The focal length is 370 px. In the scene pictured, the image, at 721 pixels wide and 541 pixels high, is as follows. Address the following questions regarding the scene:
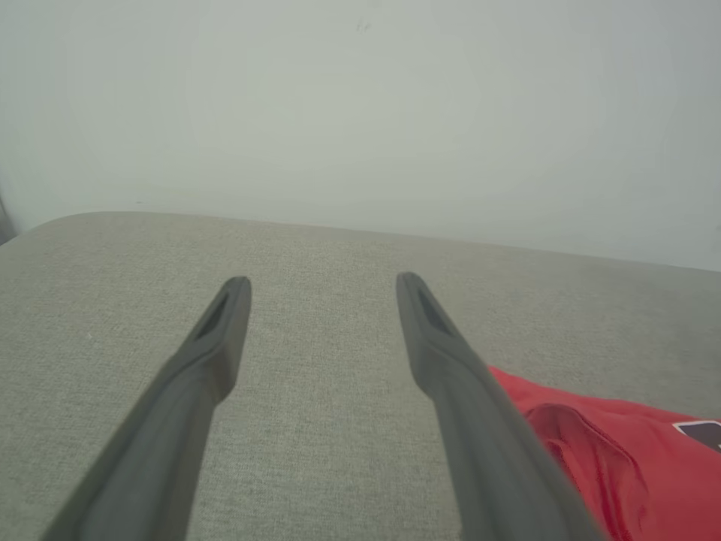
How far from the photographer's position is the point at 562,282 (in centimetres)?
43.2

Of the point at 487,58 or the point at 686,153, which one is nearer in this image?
the point at 487,58

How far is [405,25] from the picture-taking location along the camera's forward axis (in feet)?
1.762

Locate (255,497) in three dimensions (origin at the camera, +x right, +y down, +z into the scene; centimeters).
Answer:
(-5.6, 12.1, 19.7)

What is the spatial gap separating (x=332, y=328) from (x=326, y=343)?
0.058 feet

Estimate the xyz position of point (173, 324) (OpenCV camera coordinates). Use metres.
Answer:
(-0.151, 0.044, 0.291)

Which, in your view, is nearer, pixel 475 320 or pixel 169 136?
pixel 475 320

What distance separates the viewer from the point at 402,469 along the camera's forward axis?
22.1 cm

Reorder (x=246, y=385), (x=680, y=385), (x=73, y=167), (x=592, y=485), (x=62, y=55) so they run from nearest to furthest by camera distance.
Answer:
(x=592, y=485) → (x=246, y=385) → (x=680, y=385) → (x=62, y=55) → (x=73, y=167)

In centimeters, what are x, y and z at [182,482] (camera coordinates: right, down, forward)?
(-3.0, 3.6, 6.1)

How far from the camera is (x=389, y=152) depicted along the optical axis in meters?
0.632

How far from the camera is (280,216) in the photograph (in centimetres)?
69.1

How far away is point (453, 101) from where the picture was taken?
59.3cm

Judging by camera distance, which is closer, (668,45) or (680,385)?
(680,385)

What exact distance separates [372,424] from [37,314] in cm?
28.4

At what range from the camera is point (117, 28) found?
0.523 meters

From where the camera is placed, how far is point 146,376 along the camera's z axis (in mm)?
247

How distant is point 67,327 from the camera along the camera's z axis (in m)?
0.276

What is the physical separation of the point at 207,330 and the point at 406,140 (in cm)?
60.1

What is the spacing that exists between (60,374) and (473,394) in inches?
11.28

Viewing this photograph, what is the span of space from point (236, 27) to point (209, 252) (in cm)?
37.5

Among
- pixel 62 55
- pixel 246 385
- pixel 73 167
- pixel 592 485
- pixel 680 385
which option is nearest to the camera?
pixel 592 485

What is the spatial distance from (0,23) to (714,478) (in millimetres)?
963
